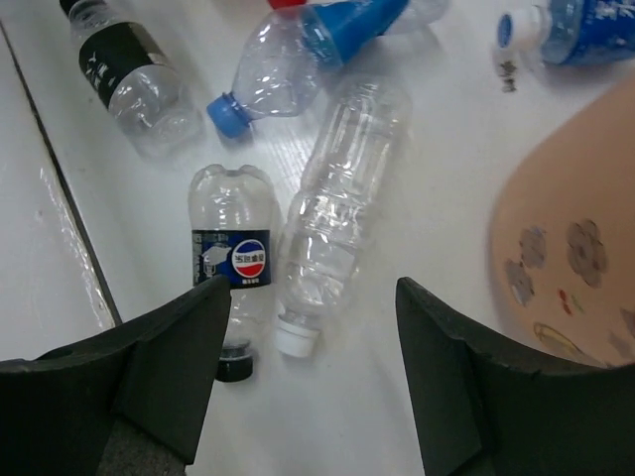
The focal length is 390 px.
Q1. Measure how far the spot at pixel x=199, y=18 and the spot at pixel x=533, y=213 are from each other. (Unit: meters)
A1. Roughly 0.320 meters.

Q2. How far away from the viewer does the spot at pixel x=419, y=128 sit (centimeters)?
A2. Roughly 33.2 centimeters.

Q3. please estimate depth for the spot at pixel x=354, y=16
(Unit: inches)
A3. Roughly 10.6 inches.

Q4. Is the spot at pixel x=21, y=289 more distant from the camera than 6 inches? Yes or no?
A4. Yes.

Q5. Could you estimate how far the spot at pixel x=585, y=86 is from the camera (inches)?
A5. Roughly 13.2 inches.

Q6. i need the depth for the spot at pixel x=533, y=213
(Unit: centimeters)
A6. Roughly 23.6 centimeters.

